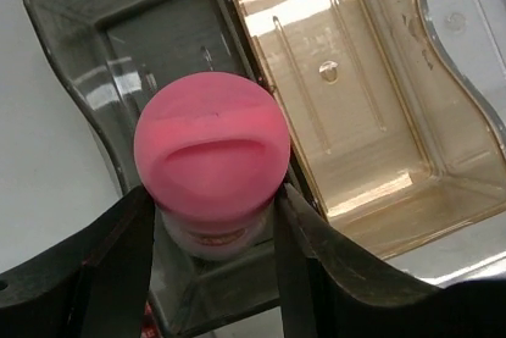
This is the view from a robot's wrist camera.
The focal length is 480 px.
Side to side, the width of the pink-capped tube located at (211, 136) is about 4.1 cm.
